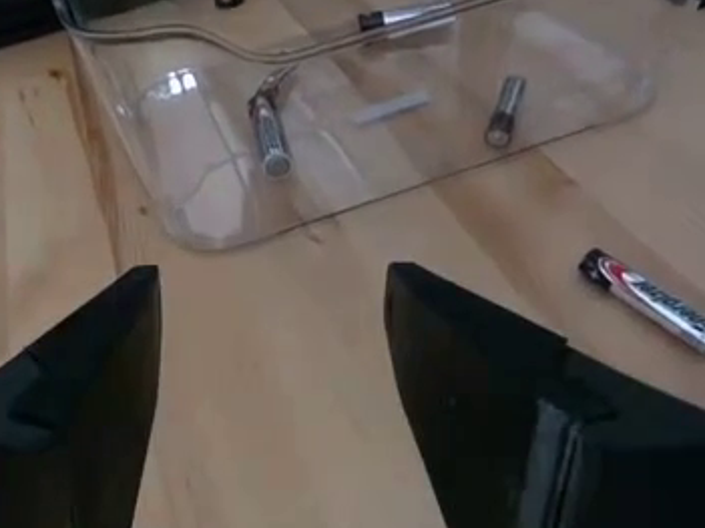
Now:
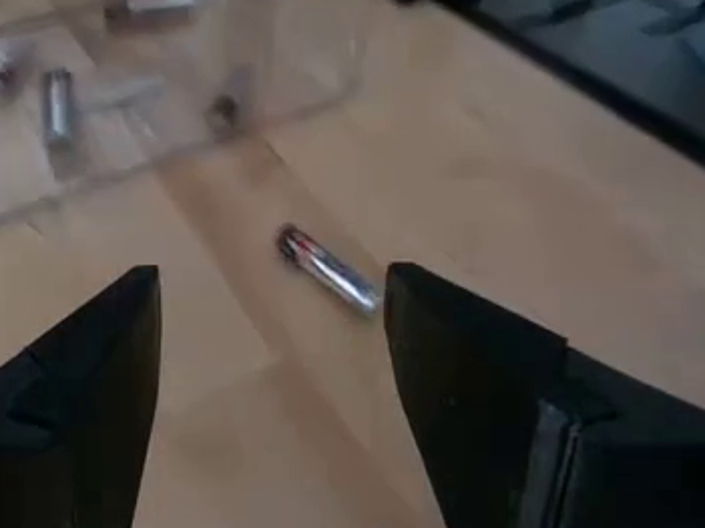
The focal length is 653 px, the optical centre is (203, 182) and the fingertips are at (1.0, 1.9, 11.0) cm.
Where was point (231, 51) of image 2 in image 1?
[500, 65]
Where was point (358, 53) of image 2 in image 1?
[654, 64]
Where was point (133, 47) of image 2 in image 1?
[391, 63]
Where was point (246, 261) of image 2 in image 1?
[544, 284]
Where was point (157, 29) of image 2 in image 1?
[415, 44]
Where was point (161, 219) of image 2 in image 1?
[447, 236]
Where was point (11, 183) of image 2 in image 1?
[286, 196]
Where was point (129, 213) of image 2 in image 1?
[411, 229]
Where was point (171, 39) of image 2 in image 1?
[432, 53]
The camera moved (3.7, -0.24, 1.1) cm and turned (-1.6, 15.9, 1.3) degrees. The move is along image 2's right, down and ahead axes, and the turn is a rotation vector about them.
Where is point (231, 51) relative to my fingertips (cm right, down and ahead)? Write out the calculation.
In image 1: (500, 65)
Lens distortion: small
Without the rotation = (500, 65) rotated by (1.6, -15.9, -1.3) degrees = (300, 52)
Shift in x = 300 − 231 = 69 px
Pixels from centre = 300 − 203 = 97 px
Depth = (focal length × move right − pixels from centre × move ahead) / shift = (653 × 3.7 − 97 × 1.1) / 69 = (2416.1 − 106.7) / 69 = 2309.4 / 69 = 33.5 cm
Right of the camera = (x − centre x) × depth / focal length = (231 − 203) × 33.5 / 653 = 1.4 cm
Down from the camera = (y − centre y) × depth / focal length = (51 − 182) × 33.5 / 653 = -6.7 cm
From the fingertips = (right, down, depth) − fingertips = (1.4, -6.7, 33.5) − (1.0, 1.9, 11.0) = (0.4, -8.6, 22.5) cm
If I closed now, would that point be between the fingertips? no
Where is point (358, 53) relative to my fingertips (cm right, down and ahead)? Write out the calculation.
In image 1: (654, 64)
Lens distortion: small
Without the rotation = (654, 64) rotated by (1.6, -15.9, -1.3) degrees = (423, 55)
Shift in x = 423 − 358 = 65 px
Pixels from centre = 423 − 203 = 220 px
Depth = (focal length × move right − pixels from centre × move ahead) / shift = (653 × 3.7 − 220 × 1.1) / 65 = (2416.1 − 242) / 65 = 2174.1 / 65 = 33.4 cm
Right of the camera = (x − centre x) × depth / focal length = (358 − 203) × 33.4 / 653 = 7.9 cm
Down from the camera = (y − centre y) × depth / focal length = (53 − 182) × 33.4 / 653 = -6.6 cm
From the fingertips = (right, down, depth) − fingertips = (7.9, -6.6, 33.4) − (1.0, 1.9, 11.0) = (6.9, -8.5, 22.4) cm
If I closed now, would that point be between the fingertips? no
